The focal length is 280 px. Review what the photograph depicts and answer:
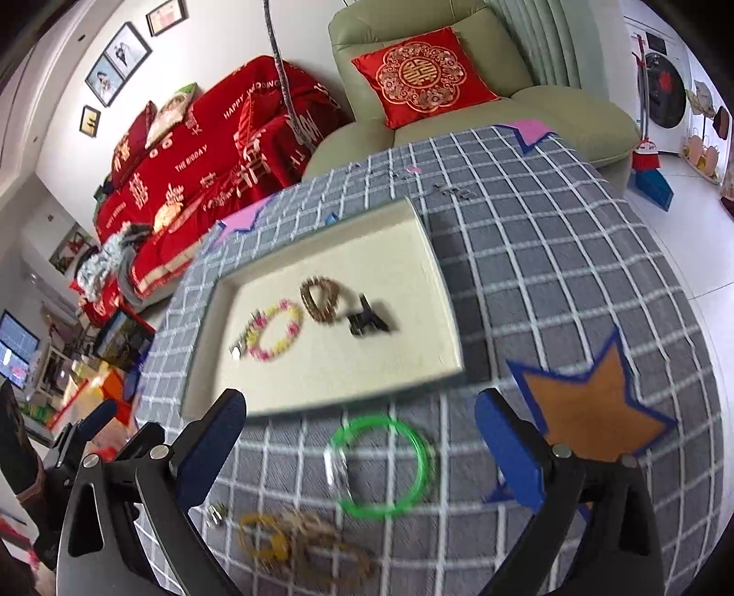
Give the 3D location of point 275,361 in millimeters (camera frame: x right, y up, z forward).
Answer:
(-84, -48, 274)

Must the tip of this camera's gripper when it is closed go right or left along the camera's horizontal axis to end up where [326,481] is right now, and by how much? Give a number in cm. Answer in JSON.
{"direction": "left", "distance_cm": 2.6}

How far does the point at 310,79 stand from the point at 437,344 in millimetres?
1575

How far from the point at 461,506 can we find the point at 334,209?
389 mm

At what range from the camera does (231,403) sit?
0.095 m

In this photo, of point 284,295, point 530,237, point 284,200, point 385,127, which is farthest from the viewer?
point 385,127

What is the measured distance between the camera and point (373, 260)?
0.299 metres

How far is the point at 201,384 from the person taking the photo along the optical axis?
0.290 metres

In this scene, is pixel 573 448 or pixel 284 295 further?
pixel 284 295

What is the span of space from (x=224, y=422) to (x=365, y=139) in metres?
0.824

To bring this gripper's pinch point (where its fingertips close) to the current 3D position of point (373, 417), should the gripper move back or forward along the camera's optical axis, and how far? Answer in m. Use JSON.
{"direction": "forward", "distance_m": 0.069}

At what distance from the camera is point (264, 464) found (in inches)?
8.56

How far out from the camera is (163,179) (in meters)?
1.412

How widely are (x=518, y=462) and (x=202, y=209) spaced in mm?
1331

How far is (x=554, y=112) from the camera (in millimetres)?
480

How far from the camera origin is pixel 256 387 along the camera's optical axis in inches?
10.49

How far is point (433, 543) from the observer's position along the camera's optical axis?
135 millimetres

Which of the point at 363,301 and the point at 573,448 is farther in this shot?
the point at 363,301

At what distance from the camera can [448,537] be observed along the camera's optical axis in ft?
0.440

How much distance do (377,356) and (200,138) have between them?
1750 mm

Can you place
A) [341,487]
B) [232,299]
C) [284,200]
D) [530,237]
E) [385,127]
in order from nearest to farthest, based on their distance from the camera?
1. [341,487]
2. [530,237]
3. [232,299]
4. [284,200]
5. [385,127]

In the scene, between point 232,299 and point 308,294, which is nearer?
point 308,294

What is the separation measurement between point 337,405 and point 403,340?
3.04 inches

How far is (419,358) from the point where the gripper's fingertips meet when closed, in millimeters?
99

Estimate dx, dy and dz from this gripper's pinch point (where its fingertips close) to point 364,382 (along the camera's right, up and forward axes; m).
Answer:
(0.003, -0.019, 0.095)

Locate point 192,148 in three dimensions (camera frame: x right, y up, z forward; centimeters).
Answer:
(-101.2, 100.0, 127.9)

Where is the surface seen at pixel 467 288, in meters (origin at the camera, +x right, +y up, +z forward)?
(0.094, 0.022, 0.235)
